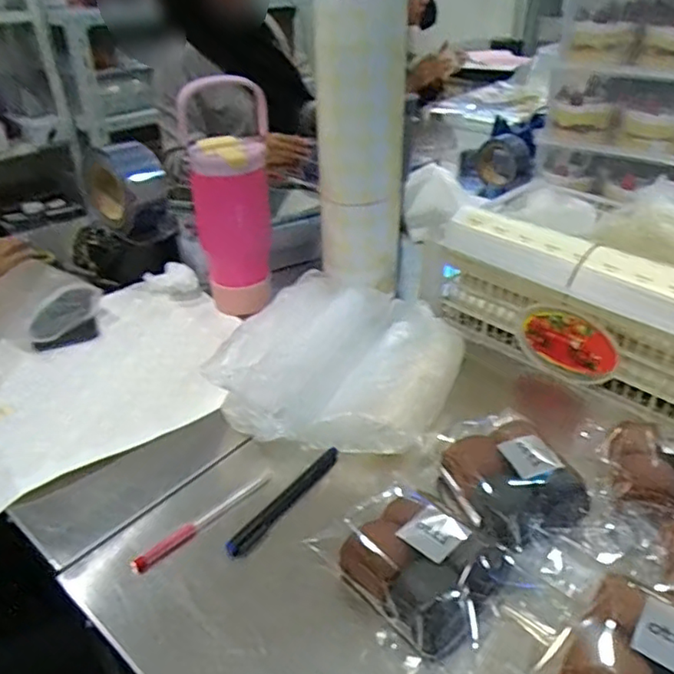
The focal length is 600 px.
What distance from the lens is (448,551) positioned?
0.426 meters

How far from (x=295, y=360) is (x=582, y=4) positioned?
0.783 m

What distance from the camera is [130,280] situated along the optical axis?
2.842 ft

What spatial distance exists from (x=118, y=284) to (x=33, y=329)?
180 mm

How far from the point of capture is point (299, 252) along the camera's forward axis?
92.3 centimetres

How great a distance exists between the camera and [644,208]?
73.5cm

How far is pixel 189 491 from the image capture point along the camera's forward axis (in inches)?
20.93

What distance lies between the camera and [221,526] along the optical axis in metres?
0.506

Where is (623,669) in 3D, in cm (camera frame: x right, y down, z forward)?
(17.3, 20.0, 36.2)

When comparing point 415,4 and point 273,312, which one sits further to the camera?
point 415,4

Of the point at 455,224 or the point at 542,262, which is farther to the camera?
the point at 455,224

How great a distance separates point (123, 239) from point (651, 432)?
0.709m

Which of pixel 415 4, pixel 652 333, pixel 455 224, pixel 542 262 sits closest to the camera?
pixel 652 333

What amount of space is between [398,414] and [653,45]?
765 millimetres

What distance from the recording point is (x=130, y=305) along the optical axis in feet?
2.663

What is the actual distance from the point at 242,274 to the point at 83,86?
56.58 inches

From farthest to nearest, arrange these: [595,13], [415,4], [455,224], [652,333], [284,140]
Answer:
[415,4] → [284,140] → [595,13] → [455,224] → [652,333]

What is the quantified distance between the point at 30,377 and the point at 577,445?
58.7cm

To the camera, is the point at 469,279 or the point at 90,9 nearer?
the point at 469,279

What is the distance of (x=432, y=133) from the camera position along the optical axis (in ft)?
6.401

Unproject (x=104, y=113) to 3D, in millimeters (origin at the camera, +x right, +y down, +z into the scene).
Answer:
(-727, -699, 1873)

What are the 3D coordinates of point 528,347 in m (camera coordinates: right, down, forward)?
(0.225, 0.012, 0.705)

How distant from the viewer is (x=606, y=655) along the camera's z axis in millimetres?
370
